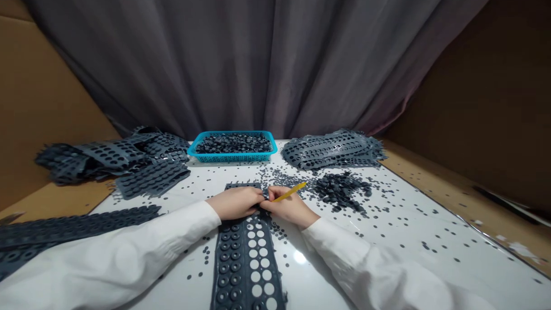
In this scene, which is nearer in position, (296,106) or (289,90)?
(289,90)

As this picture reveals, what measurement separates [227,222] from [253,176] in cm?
17.1

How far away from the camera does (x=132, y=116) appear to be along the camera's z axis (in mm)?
464

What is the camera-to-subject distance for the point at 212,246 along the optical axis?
243mm

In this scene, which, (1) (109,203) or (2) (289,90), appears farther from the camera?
(2) (289,90)

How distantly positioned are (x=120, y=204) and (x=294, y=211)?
1.287 feet

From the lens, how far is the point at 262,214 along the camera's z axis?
0.308m

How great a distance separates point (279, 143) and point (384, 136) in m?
0.506

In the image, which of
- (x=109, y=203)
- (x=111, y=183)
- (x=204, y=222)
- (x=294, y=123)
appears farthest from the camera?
(x=294, y=123)

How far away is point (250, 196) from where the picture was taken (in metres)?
0.252

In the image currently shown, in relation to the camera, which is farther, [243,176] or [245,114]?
[245,114]

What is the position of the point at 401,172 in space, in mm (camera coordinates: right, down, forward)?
(384, 73, 493)

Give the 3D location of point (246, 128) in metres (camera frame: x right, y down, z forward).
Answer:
(-0.119, -0.143, 0.558)

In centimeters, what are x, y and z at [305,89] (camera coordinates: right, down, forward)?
(10.0, -30.4, 50.5)

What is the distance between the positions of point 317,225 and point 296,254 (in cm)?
9.0

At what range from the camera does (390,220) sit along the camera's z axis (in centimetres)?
33.8

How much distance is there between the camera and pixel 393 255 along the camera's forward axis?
0.700 ft

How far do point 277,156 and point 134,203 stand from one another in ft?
1.392

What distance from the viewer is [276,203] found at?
0.268 m

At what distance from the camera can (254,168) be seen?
0.443 meters

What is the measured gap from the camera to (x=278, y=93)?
45.8 centimetres

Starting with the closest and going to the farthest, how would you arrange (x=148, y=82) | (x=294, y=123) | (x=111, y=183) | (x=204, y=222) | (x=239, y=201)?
(x=204, y=222)
(x=239, y=201)
(x=111, y=183)
(x=148, y=82)
(x=294, y=123)

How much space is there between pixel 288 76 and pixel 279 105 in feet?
0.368
